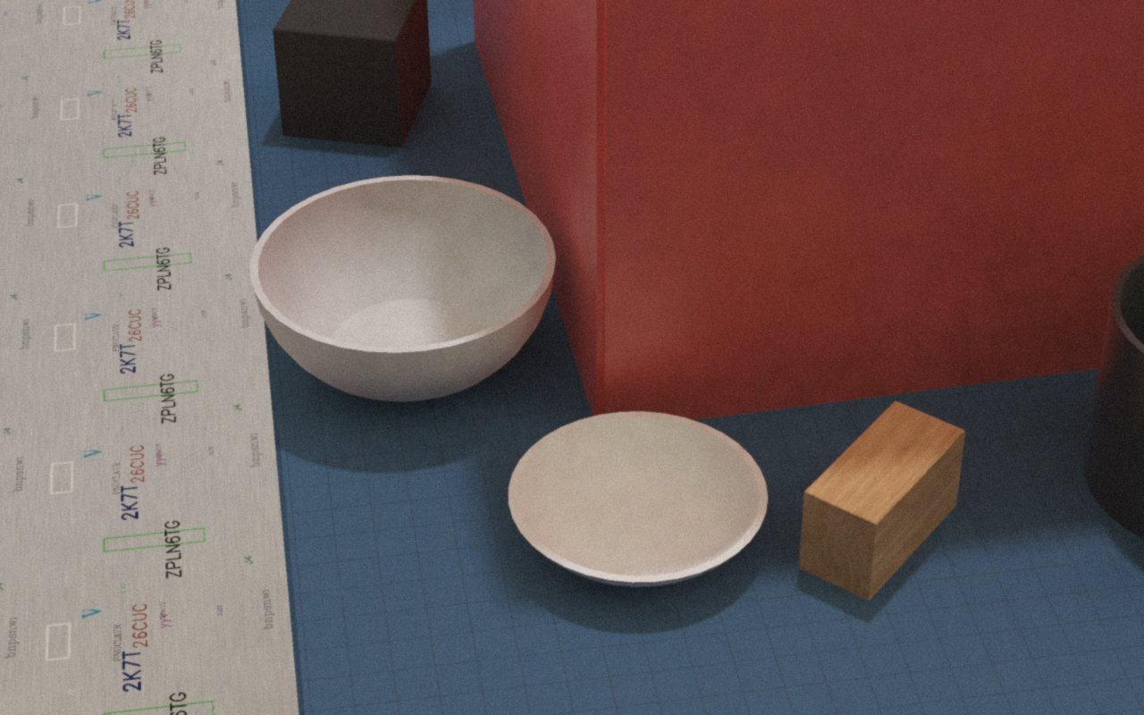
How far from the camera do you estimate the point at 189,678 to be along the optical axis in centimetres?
181.4

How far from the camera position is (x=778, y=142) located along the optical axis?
82.8 cm

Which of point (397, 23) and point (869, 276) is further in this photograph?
point (397, 23)

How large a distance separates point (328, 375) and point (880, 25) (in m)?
0.24

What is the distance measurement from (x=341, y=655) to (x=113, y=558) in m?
1.16

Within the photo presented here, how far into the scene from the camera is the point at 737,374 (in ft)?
2.92

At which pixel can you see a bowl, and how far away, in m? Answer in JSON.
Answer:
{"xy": [637, 498], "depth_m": 0.856}

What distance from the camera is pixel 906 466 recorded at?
820 mm

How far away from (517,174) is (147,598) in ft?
3.12

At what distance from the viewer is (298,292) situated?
0.93 metres

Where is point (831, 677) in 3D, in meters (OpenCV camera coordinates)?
(0.086, 0.106, 0.791)

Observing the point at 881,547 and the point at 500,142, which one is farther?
the point at 500,142

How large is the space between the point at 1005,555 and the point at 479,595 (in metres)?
0.18

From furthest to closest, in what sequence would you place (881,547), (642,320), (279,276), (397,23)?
1. (397,23)
2. (279,276)
3. (642,320)
4. (881,547)

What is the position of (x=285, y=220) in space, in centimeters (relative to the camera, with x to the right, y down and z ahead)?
(-11.1, -5.3, 92.3)

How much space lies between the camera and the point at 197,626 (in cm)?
185.9

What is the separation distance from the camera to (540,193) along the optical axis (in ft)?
3.17

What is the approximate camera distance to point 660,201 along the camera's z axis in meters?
0.83
